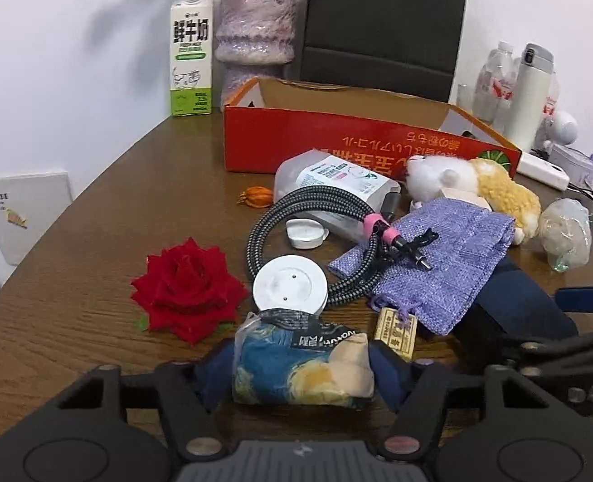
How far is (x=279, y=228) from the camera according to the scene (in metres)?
0.268

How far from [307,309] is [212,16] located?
0.523m

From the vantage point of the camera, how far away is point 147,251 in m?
0.233

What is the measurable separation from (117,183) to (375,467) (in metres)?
0.358

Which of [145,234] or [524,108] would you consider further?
[524,108]

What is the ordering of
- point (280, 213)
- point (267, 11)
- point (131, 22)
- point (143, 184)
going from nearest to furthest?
point (280, 213)
point (143, 184)
point (267, 11)
point (131, 22)

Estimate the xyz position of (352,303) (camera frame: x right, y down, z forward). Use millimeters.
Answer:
(34, 38, 204)

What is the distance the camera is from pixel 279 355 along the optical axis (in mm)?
140

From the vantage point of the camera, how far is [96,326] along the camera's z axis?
172 millimetres

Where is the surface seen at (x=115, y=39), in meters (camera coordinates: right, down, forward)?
(-0.379, -0.431, 0.546)

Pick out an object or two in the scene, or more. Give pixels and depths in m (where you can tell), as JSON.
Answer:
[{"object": "red rose", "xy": [187, 289], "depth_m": 0.164}, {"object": "braided black cable", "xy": [255, 244]}, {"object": "white puck", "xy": [289, 289], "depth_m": 0.180}, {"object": "milk carton", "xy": [189, 55], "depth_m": 0.492}, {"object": "open red cardboard box", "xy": [352, 141], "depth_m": 0.323}, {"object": "purple knit bag", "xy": [438, 259], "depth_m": 0.190}]

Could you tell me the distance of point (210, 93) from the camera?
54.0cm

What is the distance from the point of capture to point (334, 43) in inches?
18.76

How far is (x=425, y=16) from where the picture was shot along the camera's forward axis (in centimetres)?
43.6

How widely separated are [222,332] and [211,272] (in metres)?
0.034

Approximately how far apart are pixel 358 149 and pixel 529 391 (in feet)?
0.955

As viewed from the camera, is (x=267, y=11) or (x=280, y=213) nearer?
(x=280, y=213)

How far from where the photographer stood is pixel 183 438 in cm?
5.9
